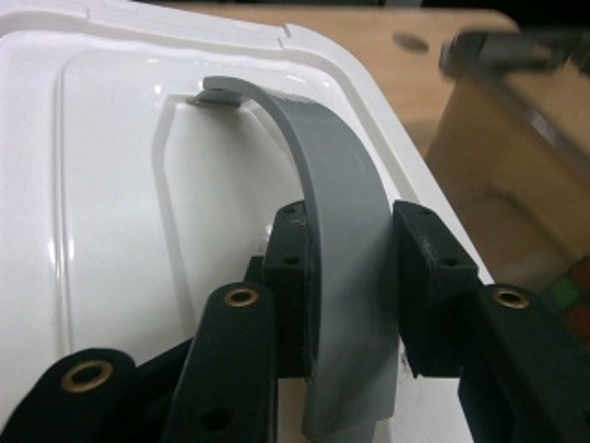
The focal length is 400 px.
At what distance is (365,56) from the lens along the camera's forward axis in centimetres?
44.7

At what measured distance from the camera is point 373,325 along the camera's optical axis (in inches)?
3.30

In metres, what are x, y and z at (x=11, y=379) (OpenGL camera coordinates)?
(-0.065, -0.036, -0.095)

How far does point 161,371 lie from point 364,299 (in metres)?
0.041

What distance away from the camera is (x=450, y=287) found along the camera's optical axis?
72 mm

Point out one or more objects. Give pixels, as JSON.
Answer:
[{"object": "handle", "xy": [330, 185]}, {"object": "lid", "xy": [63, 185]}]

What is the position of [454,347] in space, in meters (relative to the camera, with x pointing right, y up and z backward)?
(0.031, -0.025, -0.077)

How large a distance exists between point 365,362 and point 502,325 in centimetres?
3.1

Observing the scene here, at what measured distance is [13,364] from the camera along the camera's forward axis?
96 millimetres

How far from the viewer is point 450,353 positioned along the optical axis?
77 millimetres

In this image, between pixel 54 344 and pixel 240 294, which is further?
pixel 54 344

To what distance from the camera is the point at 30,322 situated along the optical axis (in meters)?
0.100

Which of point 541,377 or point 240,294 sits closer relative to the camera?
point 541,377

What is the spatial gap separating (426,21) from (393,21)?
5.9 centimetres

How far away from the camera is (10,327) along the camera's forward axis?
0.099m

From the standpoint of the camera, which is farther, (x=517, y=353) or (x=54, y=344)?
(x=54, y=344)

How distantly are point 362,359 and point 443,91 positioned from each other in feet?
1.364

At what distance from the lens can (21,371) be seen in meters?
0.096
